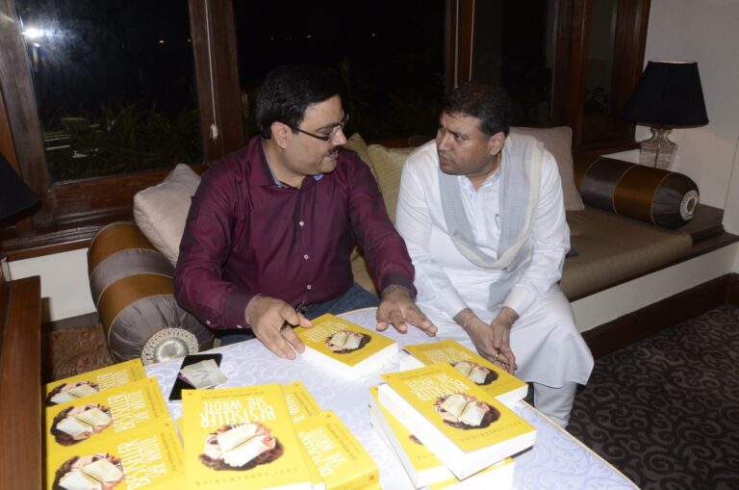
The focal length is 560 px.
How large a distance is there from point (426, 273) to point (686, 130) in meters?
2.38

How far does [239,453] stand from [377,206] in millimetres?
1057

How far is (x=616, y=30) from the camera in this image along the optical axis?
3.42m

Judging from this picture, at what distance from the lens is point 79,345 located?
1.96m

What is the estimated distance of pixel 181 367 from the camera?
46.3 inches

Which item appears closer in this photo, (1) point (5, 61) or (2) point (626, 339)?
(1) point (5, 61)

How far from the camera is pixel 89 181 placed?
7.13 feet

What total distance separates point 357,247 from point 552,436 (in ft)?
4.68

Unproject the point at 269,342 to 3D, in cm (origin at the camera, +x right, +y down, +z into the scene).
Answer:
(-22, 21, 123)

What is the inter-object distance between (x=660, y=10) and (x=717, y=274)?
5.21 ft

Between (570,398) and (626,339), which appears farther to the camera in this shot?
(626,339)

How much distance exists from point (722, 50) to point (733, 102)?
0.29 m

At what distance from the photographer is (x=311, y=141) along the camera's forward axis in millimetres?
1562

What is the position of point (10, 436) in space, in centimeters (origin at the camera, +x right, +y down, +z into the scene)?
(-47, 25, 74)

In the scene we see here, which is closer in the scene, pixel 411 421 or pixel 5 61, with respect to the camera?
pixel 411 421

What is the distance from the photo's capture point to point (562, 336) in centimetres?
176

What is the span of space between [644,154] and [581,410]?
6.09ft

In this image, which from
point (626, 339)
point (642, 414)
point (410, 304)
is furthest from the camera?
point (626, 339)

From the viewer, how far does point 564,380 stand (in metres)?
1.77

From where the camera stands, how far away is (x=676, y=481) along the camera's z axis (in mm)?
1800

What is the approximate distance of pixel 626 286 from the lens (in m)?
2.54

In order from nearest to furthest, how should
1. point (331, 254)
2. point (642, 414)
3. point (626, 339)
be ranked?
point (331, 254) < point (642, 414) < point (626, 339)

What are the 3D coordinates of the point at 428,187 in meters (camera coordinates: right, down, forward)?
(0.19, -0.19, 1.83)
